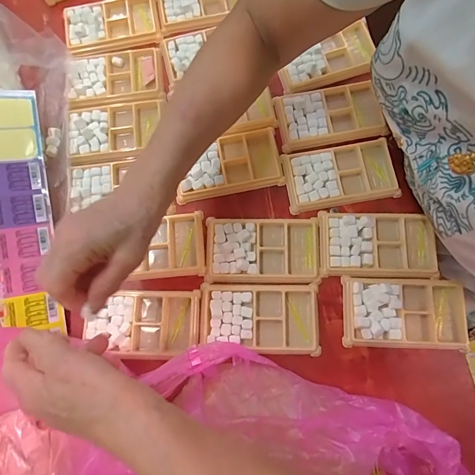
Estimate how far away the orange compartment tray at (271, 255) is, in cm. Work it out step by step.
Endpoints: (206, 251), (319, 251)
Actual size ~ 13.7 cm
Size in pixels = 319 - 206 = 113 px
Focal length ~ 340 px
Depth = focal length * actual size / size in pixels = 340 * 13.7 / 113 = 41.2 cm
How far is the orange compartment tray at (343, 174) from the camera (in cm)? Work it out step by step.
Endpoints: (285, 184), (393, 166)
Actual size ~ 13.8 cm
Size in pixels = sqrt((393 - 285)**2 + (184 - 166)**2) = 109 px
Depth = focal length * actual size / size in pixels = 340 * 13.8 / 109 = 43.0 cm
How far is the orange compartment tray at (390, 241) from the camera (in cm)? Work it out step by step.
Endpoints: (319, 244), (436, 246)
Actual size ~ 14.1 cm
Size in pixels = sqrt((436 - 319)**2 + (246 - 244)**2) = 117 px
Depth = focal length * actual size / size in pixels = 340 * 14.1 / 117 = 41.0 cm
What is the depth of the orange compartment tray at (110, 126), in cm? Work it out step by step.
Endpoints: (68, 131), (160, 118)
Actual size ~ 12.4 cm
Size in pixels = sqrt((160 - 68)**2 + (131 - 118)**2) = 93 px
Depth = focal length * actual size / size in pixels = 340 * 12.4 / 93 = 45.3 cm
